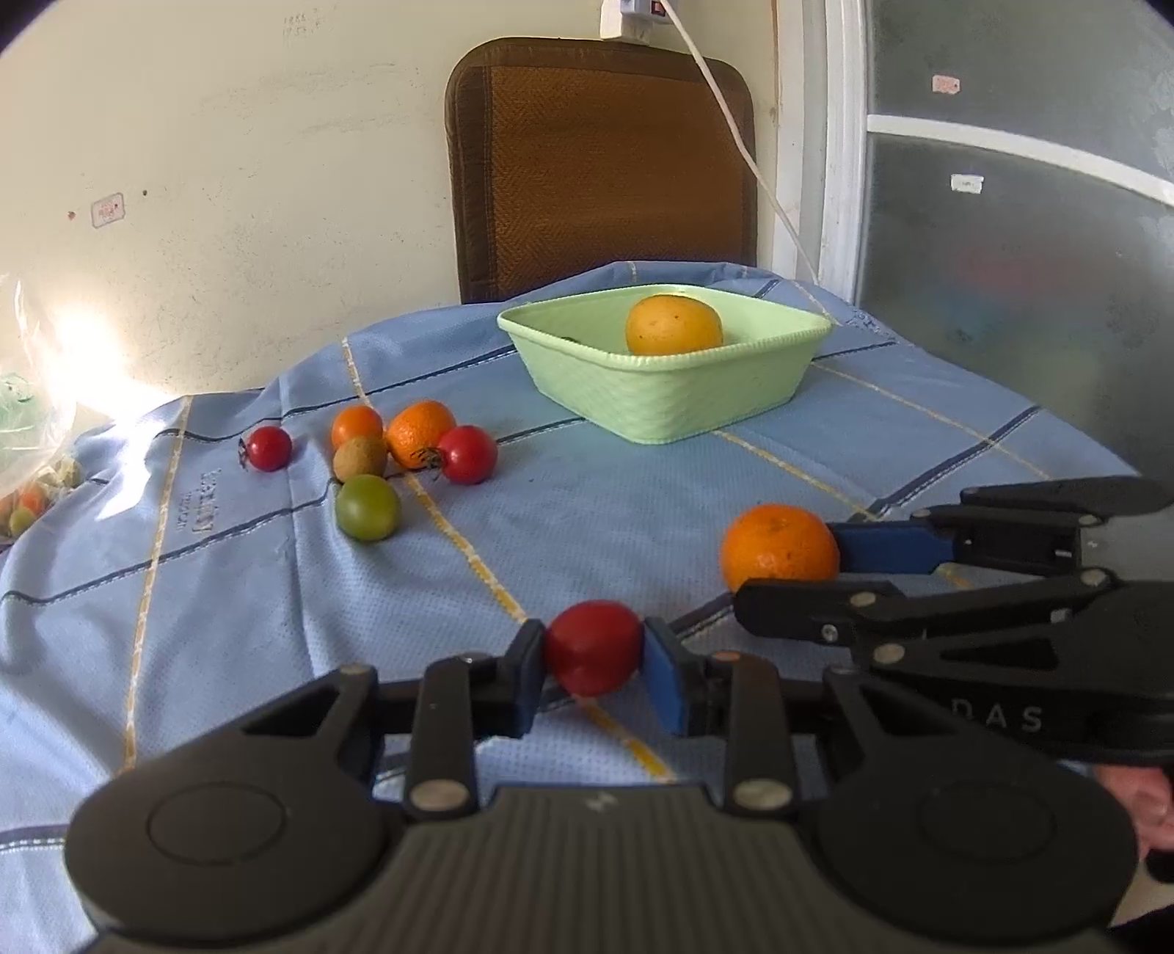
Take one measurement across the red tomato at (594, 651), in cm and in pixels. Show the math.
Actual span ≈ 2.6 cm
Endpoints: (594, 600), (594, 698)
Span in pixels = 698 - 600 = 98 px
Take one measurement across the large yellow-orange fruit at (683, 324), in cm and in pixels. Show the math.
Actual span ≈ 6.0 cm
Endpoints: (626, 324), (721, 324)
Span in pixels = 721 - 626 = 95 px
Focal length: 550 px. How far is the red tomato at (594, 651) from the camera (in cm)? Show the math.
Distance = focal length · actual span / span in pixels = 550 · 2.6 / 98 = 14.6 cm
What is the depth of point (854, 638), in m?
0.128
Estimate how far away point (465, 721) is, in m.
0.078
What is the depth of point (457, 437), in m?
0.249
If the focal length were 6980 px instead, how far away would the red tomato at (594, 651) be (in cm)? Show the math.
Distance = focal length · actual span / span in pixels = 6980 · 2.6 / 98 = 185.2 cm
